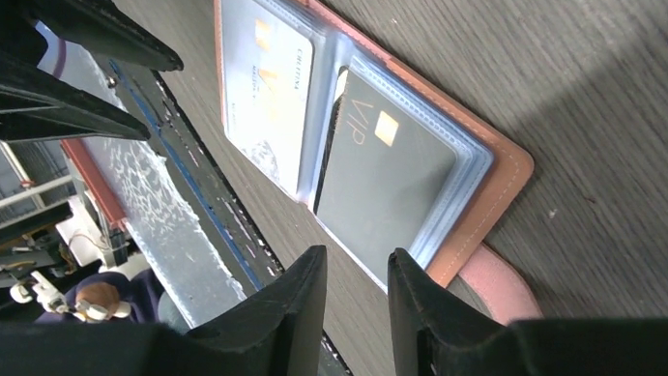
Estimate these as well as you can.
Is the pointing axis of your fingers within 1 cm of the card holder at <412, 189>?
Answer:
No.
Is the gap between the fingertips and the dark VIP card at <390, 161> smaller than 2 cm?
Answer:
No.
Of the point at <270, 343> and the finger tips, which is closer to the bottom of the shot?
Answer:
The point at <270, 343>.
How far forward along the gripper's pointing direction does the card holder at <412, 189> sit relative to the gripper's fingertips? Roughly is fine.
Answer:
2 cm.
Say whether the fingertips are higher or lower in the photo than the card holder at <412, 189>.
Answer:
Lower.
